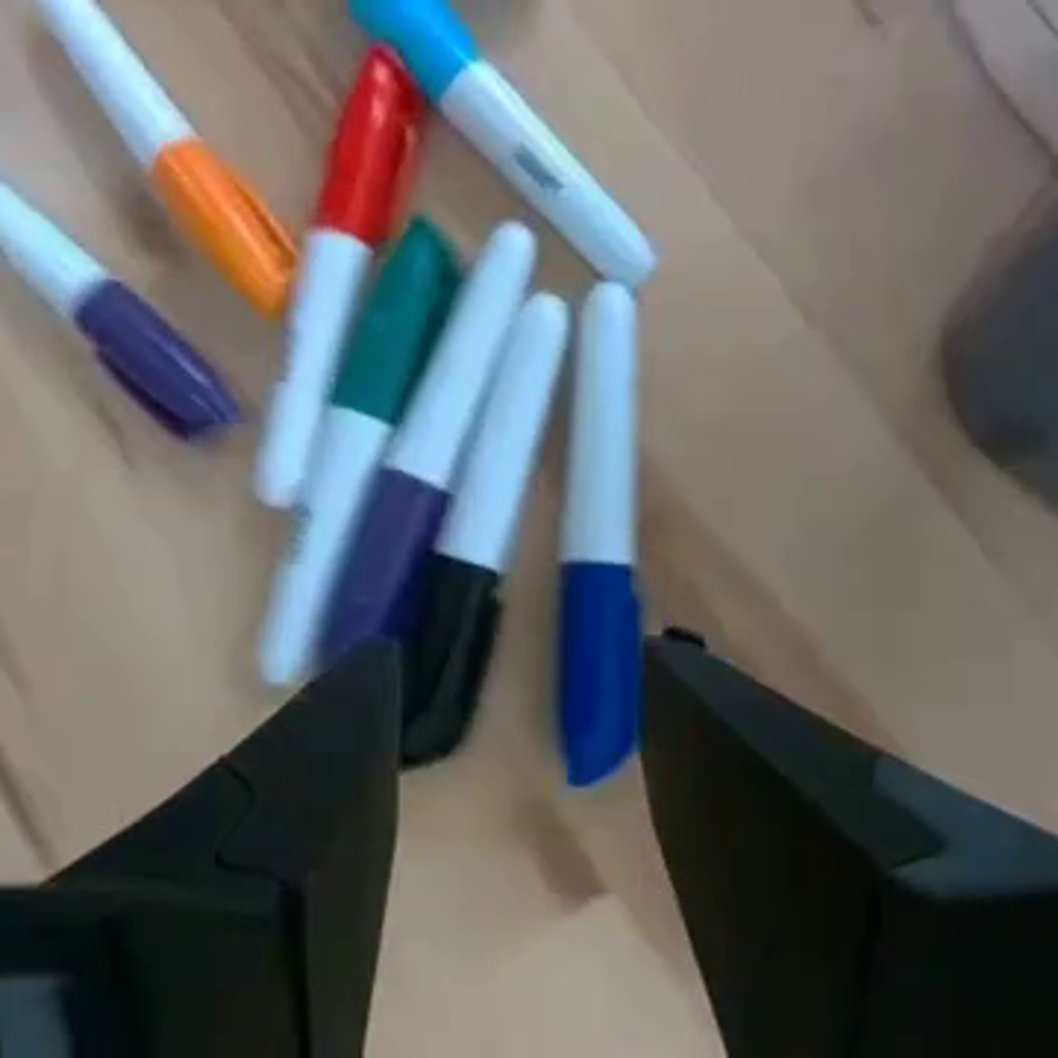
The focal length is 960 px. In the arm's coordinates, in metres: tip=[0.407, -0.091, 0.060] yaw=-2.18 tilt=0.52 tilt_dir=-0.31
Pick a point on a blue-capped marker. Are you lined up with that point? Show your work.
Blue-capped marker: at (598, 603)
Spot straight below the gripper: (559, 673)
Gap right in the picture ≈ 0.007 m
Gap up in the picture ≈ 0.011 m
Picture right, in the arm's axes = (cos(yaw), sin(yaw)) = (cos(-2.18), sin(-2.18)) = (-0.572, -0.820)
Picture up, in the arm's axes = (-sin(yaw), cos(yaw)) = (0.820, -0.572)
Move = gap right · picture right + gap up · picture up = 0.007 · (-0.572, -0.820) + 0.011 · (0.820, -0.572) = (0.005, -0.012) m
New position = tip + move = (0.407, -0.091) + (0.005, -0.012) = (0.412, -0.103) m
Distance to move = √(0.005² + (-0.012)²) = 0.013 m
Lined up (within 0.02 m)? 0.013 < 0.02, so yes
